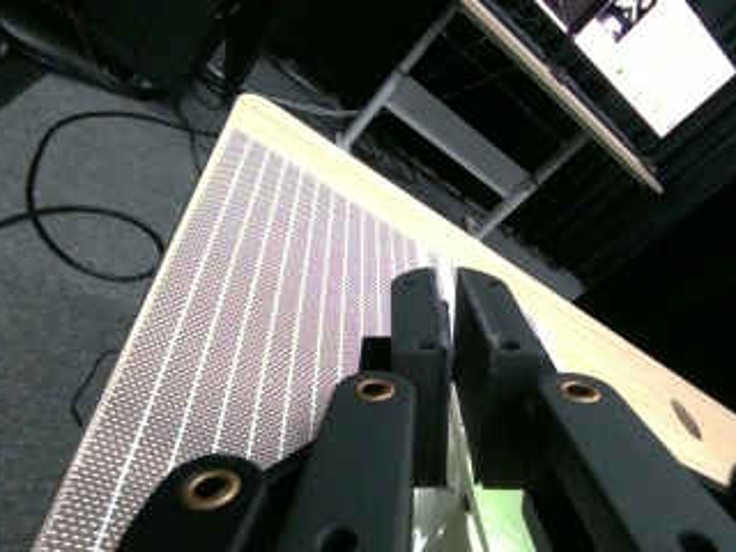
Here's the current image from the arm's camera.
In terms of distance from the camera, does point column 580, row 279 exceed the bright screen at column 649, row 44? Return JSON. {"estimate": true}
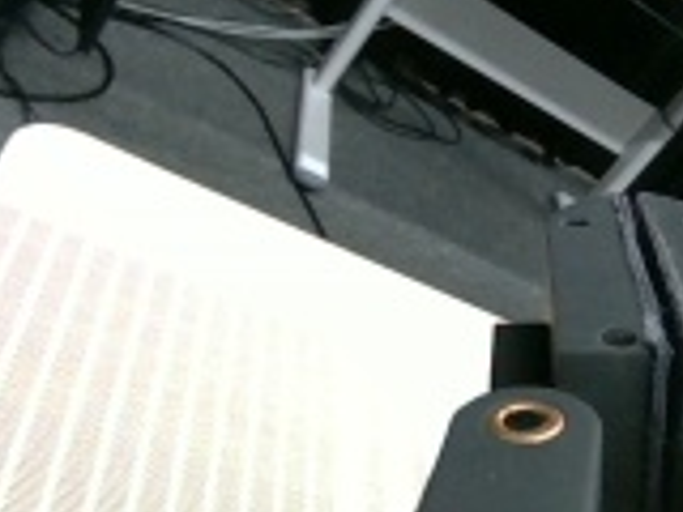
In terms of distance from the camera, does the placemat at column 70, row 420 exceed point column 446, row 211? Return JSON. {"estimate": false}
